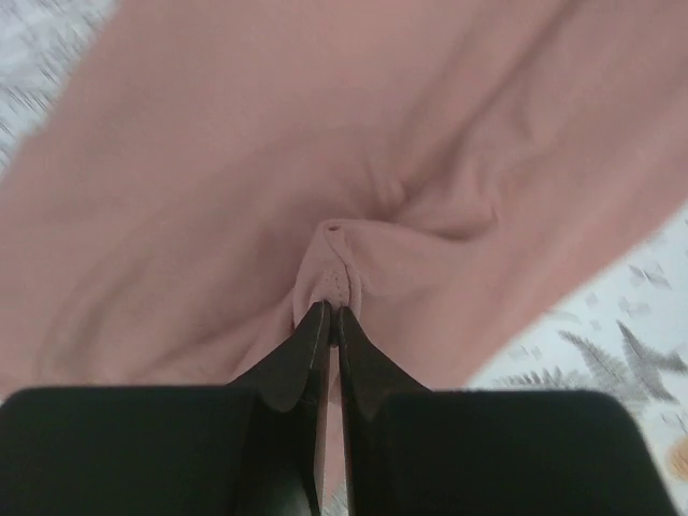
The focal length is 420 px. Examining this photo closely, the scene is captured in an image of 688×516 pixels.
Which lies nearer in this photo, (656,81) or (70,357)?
(656,81)

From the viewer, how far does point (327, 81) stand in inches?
6.87

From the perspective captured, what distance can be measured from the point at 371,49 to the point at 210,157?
83 millimetres

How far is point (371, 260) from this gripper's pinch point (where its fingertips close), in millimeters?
42

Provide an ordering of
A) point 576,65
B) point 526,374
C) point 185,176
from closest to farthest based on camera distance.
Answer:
point 576,65 < point 185,176 < point 526,374

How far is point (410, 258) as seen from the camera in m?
0.184

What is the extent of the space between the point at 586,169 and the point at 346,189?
0.103 meters

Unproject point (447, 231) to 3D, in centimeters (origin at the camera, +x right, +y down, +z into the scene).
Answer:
(5.0, -1.3, 18.6)

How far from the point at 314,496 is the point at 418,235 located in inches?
4.99

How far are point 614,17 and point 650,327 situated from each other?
0.143 meters

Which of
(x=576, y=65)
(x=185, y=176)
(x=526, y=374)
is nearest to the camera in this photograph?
(x=576, y=65)

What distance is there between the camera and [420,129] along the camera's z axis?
18.0cm

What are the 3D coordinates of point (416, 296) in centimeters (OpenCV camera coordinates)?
(3.7, 1.6, 19.3)

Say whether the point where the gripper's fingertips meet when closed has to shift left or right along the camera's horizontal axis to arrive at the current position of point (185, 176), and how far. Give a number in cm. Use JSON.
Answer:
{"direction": "left", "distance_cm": 6.8}

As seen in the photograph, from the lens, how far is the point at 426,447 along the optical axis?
3.1 cm

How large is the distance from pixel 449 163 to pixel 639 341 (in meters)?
0.135

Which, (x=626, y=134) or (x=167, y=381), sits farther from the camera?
(x=167, y=381)

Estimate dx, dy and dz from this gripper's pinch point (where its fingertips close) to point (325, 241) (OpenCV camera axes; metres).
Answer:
(-0.003, -0.027, 0.029)

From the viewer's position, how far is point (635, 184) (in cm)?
18.1

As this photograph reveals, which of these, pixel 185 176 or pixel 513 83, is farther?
pixel 185 176

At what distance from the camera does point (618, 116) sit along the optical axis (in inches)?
6.76

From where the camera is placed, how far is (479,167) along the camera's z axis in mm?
178

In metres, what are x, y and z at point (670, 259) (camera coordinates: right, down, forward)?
(0.155, -0.001, 0.193)

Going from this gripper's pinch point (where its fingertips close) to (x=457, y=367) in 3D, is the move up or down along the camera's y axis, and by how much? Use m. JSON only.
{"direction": "down", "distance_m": 0.034}

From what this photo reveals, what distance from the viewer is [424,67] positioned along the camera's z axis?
0.558 ft

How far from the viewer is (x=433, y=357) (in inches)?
8.06
